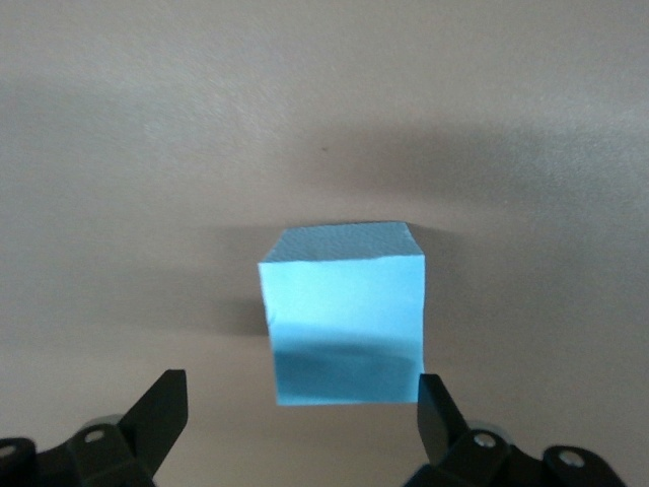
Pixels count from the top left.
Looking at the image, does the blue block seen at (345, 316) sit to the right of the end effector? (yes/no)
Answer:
Yes.
